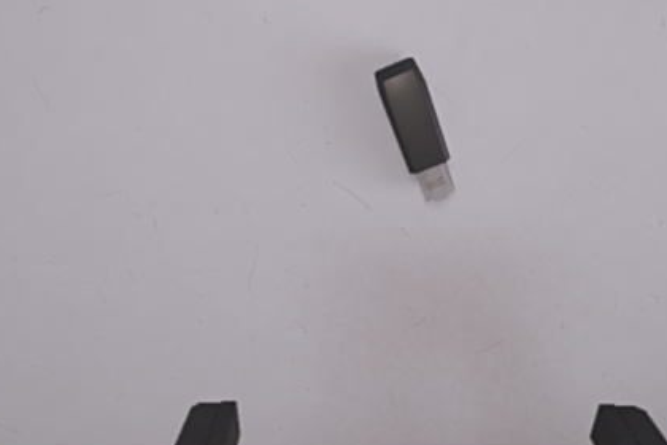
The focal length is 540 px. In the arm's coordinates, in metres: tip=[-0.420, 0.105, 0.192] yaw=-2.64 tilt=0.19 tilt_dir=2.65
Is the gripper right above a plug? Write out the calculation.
Plug: pixel (416, 126)
Spot straight below the gripper: (343, 91)
Offset right in the image ≈ 0.023 m
Offset up in the image ≈ -0.007 m
Image right, in the arm's axes = (cos(yaw), sin(yaw)) = (cos(-2.64), sin(-2.64)) = (-0.877, -0.481)
Image up, in the arm's axes = (-sin(yaw), cos(yaw)) = (0.481, -0.877)
Move = offset right * image right + offset up * image up = 0.023 * (-0.877, -0.481) + (-0.007) * (0.481, -0.877) = (-0.024, -0.005) m
New position = tip + move = (-0.420, 0.105) + (-0.024, -0.005) = (-0.444, 0.100) m
Length of the move = sqrt((-0.024)^2 + (-0.005)^2) = 0.025 m
Lined up (within 0.02 m)? 0.025 >= 0.02, so no
